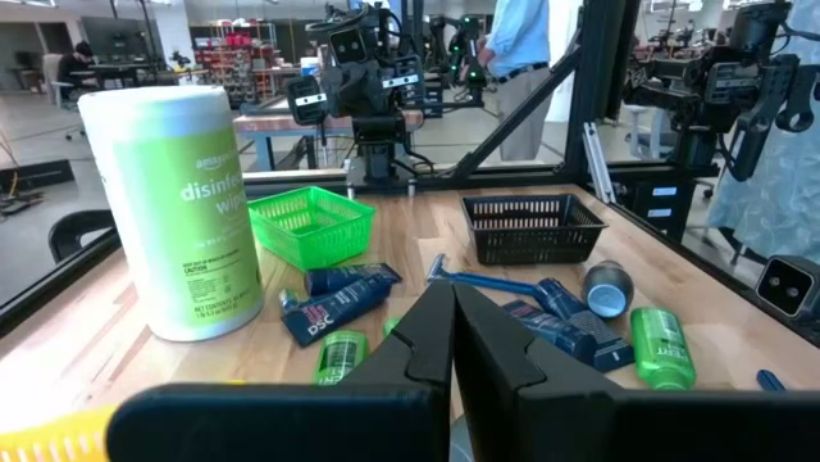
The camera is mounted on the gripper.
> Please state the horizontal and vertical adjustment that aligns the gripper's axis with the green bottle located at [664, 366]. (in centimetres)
17.8 centimeters to the right / 14.2 centimeters down
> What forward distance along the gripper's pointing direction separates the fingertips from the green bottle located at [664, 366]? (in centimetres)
around 16.1 centimeters
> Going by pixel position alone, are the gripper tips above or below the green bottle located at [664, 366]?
above
